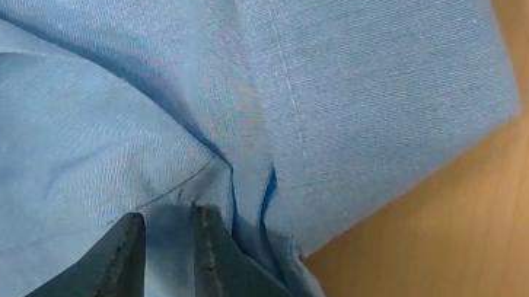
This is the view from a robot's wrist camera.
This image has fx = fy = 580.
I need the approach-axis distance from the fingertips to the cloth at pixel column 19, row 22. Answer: It's 1.7 inches.
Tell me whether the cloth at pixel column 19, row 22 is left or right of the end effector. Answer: Left, no doubt.
